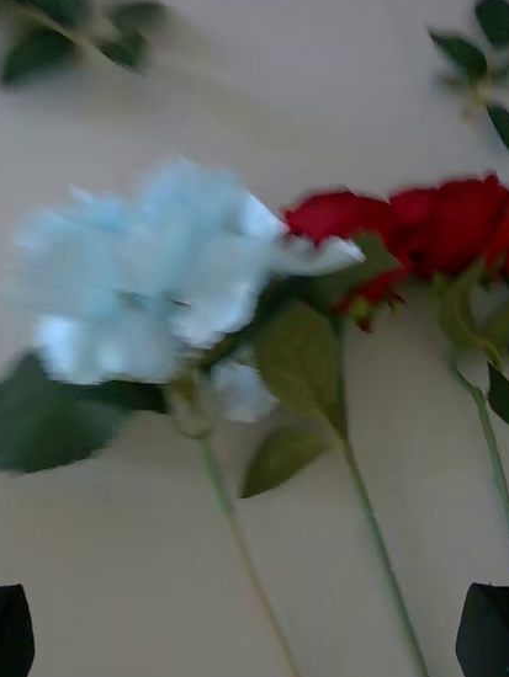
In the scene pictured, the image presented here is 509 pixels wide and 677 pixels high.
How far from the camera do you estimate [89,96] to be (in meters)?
0.291

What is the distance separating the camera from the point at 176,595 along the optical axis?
24.8cm

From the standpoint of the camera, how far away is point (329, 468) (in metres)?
0.290

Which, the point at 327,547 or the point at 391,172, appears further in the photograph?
the point at 391,172

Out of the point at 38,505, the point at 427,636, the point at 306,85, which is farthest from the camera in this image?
the point at 306,85

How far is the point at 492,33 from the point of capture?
0.400 meters

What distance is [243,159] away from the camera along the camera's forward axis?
12.44 inches

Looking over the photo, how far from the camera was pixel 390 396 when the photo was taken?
31.4 cm

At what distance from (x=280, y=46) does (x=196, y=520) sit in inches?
12.59

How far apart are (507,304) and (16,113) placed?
0.325m

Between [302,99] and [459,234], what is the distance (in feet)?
0.485

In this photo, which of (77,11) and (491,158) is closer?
(77,11)

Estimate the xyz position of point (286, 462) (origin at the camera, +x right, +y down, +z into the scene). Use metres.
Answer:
(0.018, 0.068, 0.262)

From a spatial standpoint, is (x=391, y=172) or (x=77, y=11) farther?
(x=391, y=172)

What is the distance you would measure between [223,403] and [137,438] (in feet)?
0.170

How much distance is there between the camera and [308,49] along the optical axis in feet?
1.155

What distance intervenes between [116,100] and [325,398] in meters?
0.218

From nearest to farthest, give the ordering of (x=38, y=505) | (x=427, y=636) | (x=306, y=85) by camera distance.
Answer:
(x=38, y=505)
(x=427, y=636)
(x=306, y=85)

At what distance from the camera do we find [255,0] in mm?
346

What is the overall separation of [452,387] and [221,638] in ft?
0.709

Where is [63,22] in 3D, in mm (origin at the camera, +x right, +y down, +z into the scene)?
(-113, -188, 291)

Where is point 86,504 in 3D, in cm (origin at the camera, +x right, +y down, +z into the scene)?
(-8.6, 8.6, 24.3)

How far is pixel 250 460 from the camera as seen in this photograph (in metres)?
0.274
